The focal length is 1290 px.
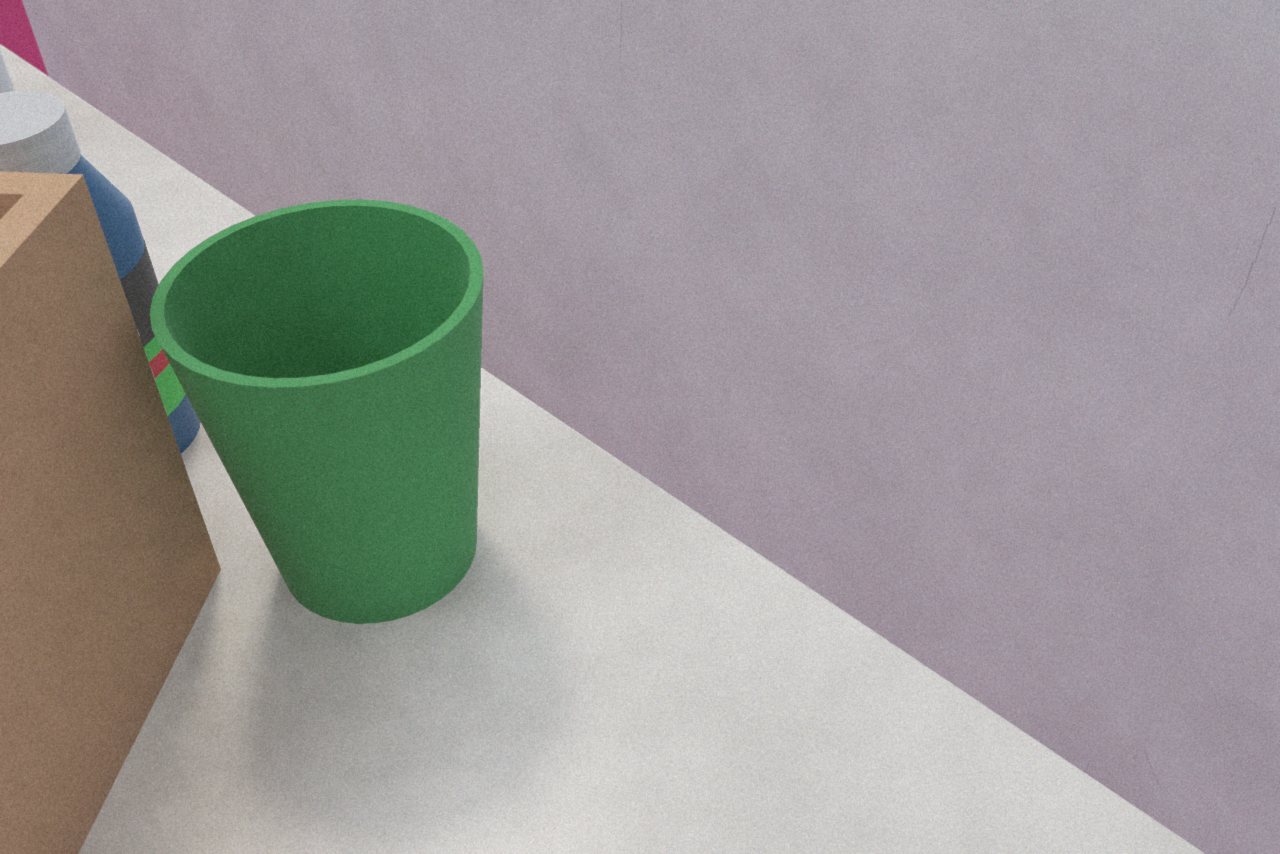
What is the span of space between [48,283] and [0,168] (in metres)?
0.077

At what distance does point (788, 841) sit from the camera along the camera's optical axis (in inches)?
11.06

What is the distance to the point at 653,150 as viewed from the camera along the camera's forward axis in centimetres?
65.6

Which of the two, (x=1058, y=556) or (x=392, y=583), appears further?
(x=1058, y=556)

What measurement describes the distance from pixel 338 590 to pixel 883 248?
1.094ft

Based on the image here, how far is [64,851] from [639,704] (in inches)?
5.12

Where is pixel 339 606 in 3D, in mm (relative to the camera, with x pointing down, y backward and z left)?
(45, -326, 76)

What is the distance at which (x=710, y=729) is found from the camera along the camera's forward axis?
30.4 centimetres

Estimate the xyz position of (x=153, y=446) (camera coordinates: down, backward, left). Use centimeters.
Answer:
(0.5, -30.6, 11.5)

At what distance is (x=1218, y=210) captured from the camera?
17.65 inches

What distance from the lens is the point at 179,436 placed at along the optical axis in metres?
0.381

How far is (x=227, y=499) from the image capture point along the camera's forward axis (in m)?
0.368

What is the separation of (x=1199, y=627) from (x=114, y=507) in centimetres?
44.2

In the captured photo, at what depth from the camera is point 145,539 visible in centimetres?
30.5

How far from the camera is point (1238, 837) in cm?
58.8

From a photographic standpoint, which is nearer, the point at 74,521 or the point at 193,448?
the point at 74,521

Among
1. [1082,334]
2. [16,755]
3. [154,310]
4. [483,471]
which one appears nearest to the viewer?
[16,755]
